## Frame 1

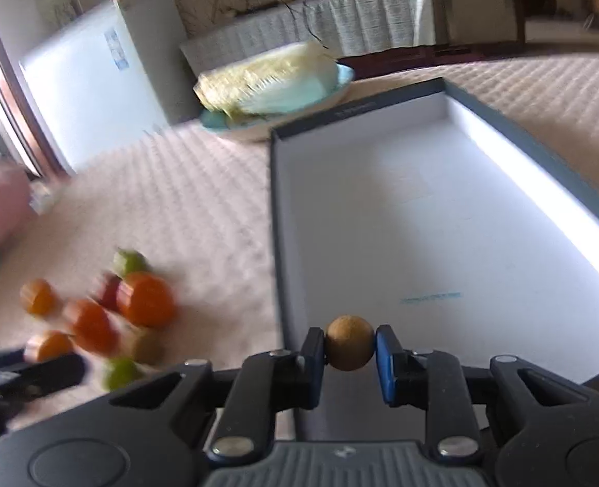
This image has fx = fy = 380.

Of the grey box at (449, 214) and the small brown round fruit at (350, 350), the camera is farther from the grey box.
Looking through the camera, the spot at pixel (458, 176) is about 26 centimetres away.
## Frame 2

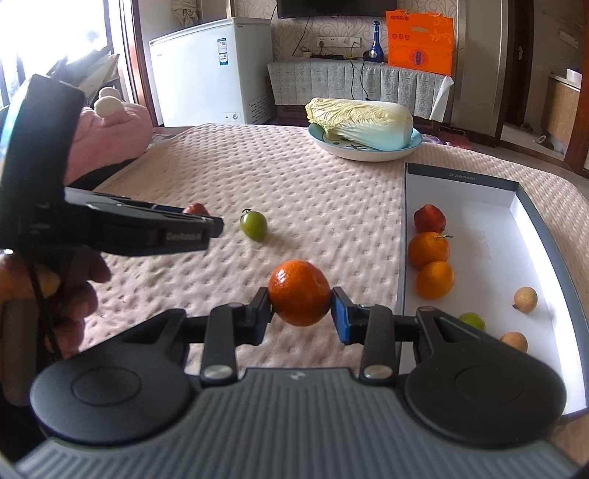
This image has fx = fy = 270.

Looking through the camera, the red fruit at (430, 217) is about 25 centimetres away.
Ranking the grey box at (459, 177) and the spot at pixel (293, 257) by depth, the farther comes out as the grey box at (459, 177).
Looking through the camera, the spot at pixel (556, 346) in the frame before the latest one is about 15 centimetres away.
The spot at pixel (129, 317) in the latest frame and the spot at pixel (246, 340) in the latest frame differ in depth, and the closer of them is the spot at pixel (246, 340) in the latest frame.
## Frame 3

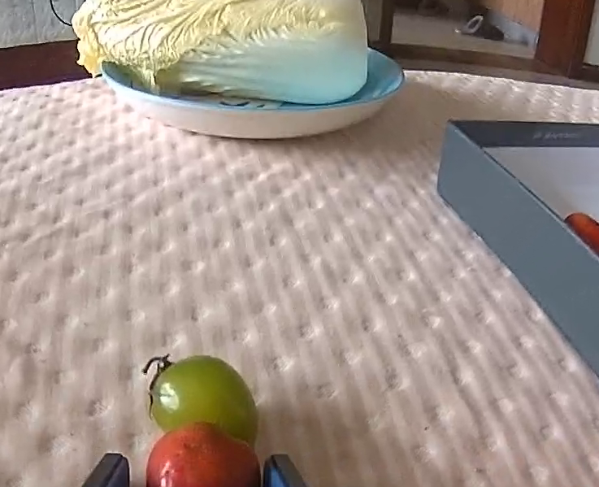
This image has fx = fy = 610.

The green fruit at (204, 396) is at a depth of 16 centimetres.
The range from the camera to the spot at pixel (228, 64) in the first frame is 173 centimetres.
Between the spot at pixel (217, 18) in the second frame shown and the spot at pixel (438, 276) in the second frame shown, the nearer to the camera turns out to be the spot at pixel (438, 276) in the second frame shown.
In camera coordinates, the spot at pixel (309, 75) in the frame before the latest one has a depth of 161 centimetres.
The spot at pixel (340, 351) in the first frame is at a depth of 13 centimetres.
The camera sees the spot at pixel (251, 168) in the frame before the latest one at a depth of 42 centimetres.
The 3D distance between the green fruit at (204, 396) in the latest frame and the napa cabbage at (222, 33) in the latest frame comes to 27 centimetres.
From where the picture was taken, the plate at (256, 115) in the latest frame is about 33 centimetres away.
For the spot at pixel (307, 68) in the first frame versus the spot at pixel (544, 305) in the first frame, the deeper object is the spot at pixel (307, 68) in the first frame.
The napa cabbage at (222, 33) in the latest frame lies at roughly 36 centimetres from the camera.
